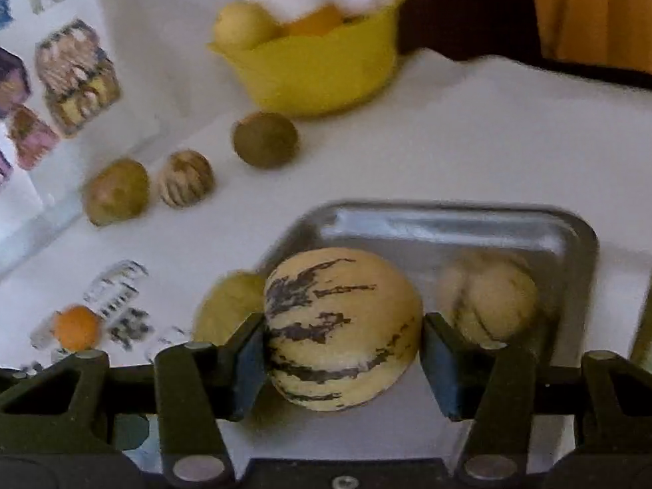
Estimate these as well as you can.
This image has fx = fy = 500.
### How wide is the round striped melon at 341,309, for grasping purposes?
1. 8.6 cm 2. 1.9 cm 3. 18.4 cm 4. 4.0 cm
4

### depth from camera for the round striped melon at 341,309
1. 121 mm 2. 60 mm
1

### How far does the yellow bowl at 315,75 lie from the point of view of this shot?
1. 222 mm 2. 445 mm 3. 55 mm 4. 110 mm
2

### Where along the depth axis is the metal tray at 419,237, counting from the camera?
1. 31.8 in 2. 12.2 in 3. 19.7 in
2

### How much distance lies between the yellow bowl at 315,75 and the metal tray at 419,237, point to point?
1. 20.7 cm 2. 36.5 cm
1

